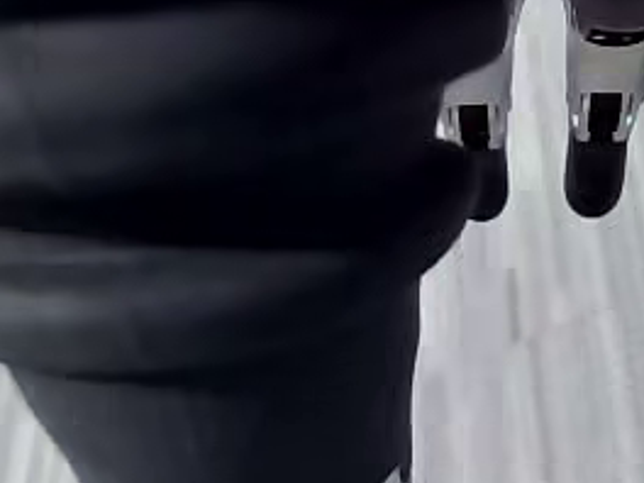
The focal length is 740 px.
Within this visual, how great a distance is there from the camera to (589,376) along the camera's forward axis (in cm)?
69.8

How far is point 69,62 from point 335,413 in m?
0.031

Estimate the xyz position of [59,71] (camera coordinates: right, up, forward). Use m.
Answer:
(-0.015, 0.009, 0.050)

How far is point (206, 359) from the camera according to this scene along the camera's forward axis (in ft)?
0.184

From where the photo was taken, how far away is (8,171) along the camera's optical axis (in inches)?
2.10

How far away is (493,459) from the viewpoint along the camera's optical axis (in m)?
0.731

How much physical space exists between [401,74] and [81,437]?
3.8 cm

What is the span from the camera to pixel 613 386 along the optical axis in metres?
0.671

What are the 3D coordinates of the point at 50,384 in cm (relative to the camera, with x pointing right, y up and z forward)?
(-2.0, -1.1, 6.2)

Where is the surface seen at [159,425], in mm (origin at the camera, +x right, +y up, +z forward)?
(-12, -15, 60)

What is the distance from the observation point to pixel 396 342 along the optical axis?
0.062 metres

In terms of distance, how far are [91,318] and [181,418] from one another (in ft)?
0.034

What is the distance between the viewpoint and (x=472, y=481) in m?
0.740

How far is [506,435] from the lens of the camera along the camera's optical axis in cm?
73.6

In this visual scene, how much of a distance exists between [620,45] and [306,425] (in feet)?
0.303

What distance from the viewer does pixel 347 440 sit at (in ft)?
0.209
